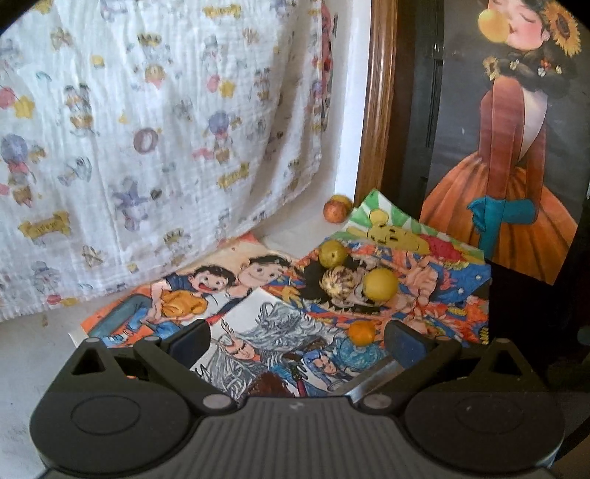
the orange dress seen at (508, 165) observed depth (cm) = 65
the surface at (118, 238) observed depth (cm) = 31
the printed white cloth seen at (147, 147) observed depth (cm) = 30
the surface at (286, 37) observed depth (cm) = 39
the surface at (166, 75) observed depth (cm) = 27
the surface at (407, 41) observed depth (cm) = 62
